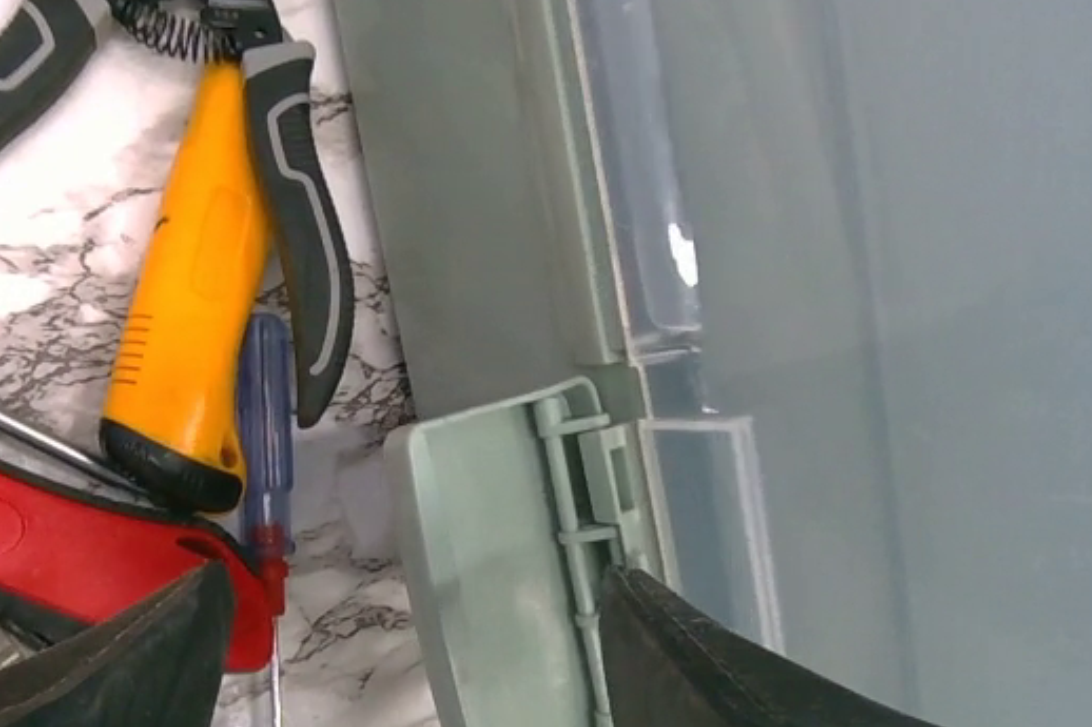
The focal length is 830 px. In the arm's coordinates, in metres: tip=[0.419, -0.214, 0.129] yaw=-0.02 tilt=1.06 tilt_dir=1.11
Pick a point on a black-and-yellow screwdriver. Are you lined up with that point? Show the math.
Black-and-yellow screwdriver: pixel (245, 184)
Where the gripper would land if it went straight down: (204, 560)
Error right in the image ≈ 0.001 m
Error up in the image ≈ 0.101 m
Image right, in the arm's axes = (cos(yaw), sin(yaw)) = (cos(-0.02), sin(-0.02)) = (1.000, -0.020)
Image up, in the arm's axes = (-sin(yaw), cos(yaw)) = (0.020, 1.000)
Move = error right × image right + error up × image up = 0.001 × (1.000, -0.020) + 0.101 × (0.020, 1.000) = (0.003, 0.101) m
New position = tip + move = (0.419, -0.214) + (0.003, 0.101) = (0.422, -0.113) m
Length of the move = √(0.003² + 0.101²) = 0.101 m
Lined up (within 0.02 m)? 0.101 ≥ 0.02, so no
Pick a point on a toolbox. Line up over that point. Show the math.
Toolbox: pixel (751, 247)
Where the gripper would land if it went straight down: (204, 560)
Error right in the image ≈ 0.077 m
Error up in the image ≈ 0.073 m
Image right, in the arm's axes = (cos(yaw), sin(yaw)) = (cos(-0.02), sin(-0.02)) = (1.000, -0.020)
Image up, in the arm's axes = (-sin(yaw), cos(yaw)) = (0.020, 1.000)
Move = error right × image right + error up × image up = 0.077 × (1.000, -0.020) + 0.073 × (0.020, 1.000) = (0.078, 0.071) m
New position = tip + move = (0.419, -0.214) + (0.078, 0.071) = (0.497, -0.143) m
Length of the move = √(0.078² + 0.071²) = 0.105 m
Lined up before moving (within 0.02 m)? 0.105 ≥ 0.02, so no
